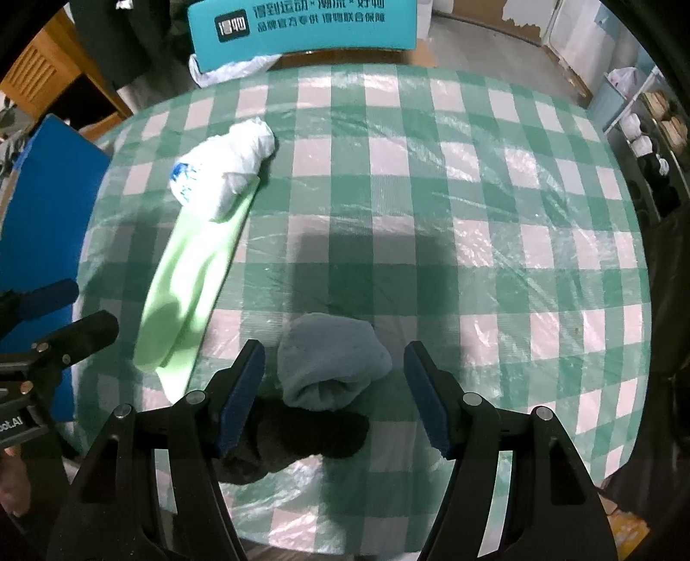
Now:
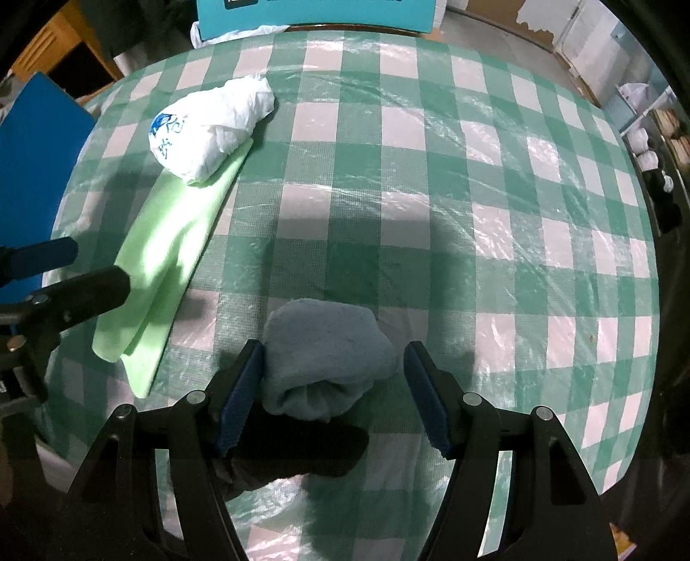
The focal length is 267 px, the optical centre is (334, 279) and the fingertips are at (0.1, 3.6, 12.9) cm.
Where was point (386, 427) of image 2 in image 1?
[387, 416]
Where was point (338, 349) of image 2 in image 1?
[342, 353]
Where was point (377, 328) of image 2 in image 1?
[373, 334]
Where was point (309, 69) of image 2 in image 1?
[302, 106]
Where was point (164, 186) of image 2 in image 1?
[186, 222]
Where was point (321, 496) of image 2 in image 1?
[333, 477]
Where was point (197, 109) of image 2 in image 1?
[210, 158]
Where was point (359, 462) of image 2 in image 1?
[364, 446]
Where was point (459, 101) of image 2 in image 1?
[439, 123]
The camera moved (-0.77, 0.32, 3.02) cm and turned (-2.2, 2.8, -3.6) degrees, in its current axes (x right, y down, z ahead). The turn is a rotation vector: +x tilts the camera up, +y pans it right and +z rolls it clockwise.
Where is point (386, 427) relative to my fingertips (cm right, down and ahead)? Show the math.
Same point in image 1: (387, 416)
Lens distortion: too large to triangulate
Estimated depth ≈ 12.5 cm
Right of the camera ≈ 2.8 cm
Down from the camera ≈ 7.9 cm
From the fingertips = (right, down, depth) − fingertips = (2.8, 7.9, 12.5) − (0.1, 3.6, 12.9) = (2.7, 4.3, -0.4) cm
Is that point where the fingertips would close? no
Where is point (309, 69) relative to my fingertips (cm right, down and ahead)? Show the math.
Same point in image 1: (302, 106)
Lens distortion: too large to triangulate
Estimated depth ≈ 15.9 cm
Right of the camera ≈ -1.9 cm
Down from the camera ≈ -16.3 cm
From the fingertips = (right, down, depth) − fingertips = (-1.9, -16.3, 15.9) − (0.1, 3.6, 12.9) = (-2.0, -19.9, 3.0) cm
Is that point where the fingertips would close? no
